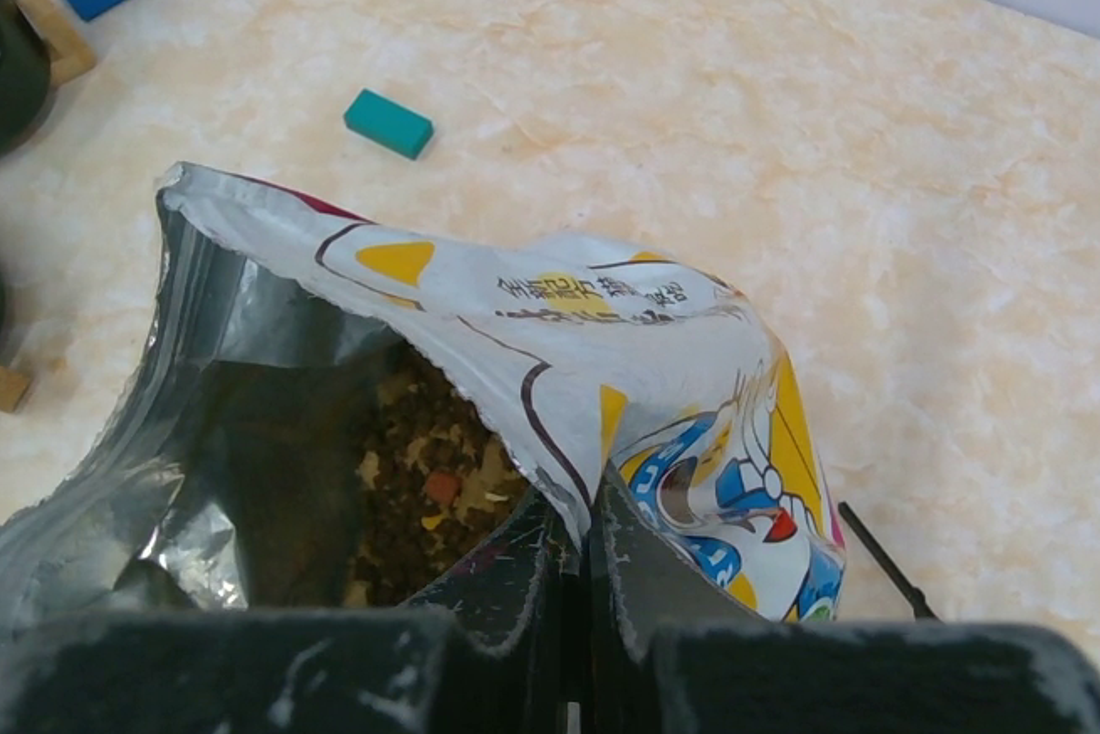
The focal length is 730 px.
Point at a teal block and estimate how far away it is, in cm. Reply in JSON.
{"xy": [380, 121], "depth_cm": 45.3}
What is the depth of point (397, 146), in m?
0.45
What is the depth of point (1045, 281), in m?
0.49
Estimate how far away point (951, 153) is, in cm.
51.2
